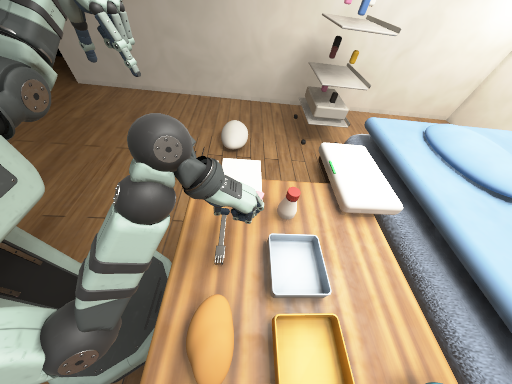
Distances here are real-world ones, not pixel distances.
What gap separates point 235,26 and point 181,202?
2.023 metres

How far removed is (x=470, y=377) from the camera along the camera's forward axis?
2.127 ft

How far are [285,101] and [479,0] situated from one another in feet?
7.023

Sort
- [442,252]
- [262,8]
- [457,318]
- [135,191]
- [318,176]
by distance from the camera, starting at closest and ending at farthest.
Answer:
[135,191] → [457,318] → [442,252] → [318,176] → [262,8]

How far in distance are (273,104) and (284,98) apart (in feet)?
0.575

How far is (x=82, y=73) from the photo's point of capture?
2369 millimetres

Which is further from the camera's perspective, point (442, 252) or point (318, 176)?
point (318, 176)

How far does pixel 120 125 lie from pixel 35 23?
196.5 cm

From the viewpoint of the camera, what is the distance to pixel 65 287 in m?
0.642

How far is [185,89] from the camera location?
8.328 ft

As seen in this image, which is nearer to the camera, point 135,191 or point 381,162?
point 135,191

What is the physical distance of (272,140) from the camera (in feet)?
6.873

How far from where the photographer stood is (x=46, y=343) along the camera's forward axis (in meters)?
0.228

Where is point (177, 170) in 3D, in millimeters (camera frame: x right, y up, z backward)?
(-95, 26, -227)

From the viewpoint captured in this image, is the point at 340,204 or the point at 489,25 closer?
the point at 340,204

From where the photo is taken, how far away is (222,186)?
27.8 centimetres

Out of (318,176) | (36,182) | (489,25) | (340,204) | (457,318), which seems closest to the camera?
(36,182)

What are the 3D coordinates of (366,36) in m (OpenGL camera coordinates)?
(1.264, 1.779, -2.139)

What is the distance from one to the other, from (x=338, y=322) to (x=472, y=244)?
77.8cm

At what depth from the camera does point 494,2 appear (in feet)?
6.380

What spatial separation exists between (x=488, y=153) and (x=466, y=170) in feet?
0.531

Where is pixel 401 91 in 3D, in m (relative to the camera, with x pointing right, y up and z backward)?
(2.033, 1.404, -2.612)

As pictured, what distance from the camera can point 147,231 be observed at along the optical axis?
0.229 metres
